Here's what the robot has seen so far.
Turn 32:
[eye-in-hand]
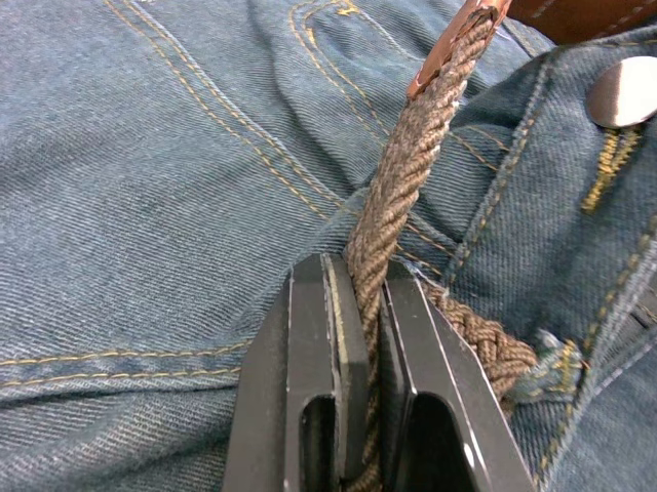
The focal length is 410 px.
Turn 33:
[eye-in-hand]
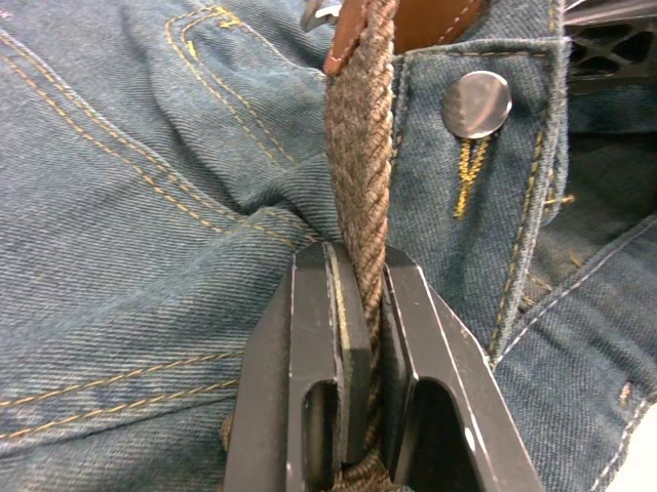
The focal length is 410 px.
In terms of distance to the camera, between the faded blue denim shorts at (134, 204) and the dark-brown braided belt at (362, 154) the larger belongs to the faded blue denim shorts.
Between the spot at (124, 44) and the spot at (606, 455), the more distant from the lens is the spot at (124, 44).
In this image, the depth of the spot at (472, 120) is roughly 93mm.
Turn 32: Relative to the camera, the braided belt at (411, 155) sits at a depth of 76mm.
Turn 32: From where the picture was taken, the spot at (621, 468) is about 99mm away.
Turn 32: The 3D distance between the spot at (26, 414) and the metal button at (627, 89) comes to 151mm.
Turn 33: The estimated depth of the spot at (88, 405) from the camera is 85mm.
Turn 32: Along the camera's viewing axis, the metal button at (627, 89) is 94mm out.
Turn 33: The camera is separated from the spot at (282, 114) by 146mm.
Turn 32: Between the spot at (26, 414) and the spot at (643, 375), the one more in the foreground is the spot at (26, 414).
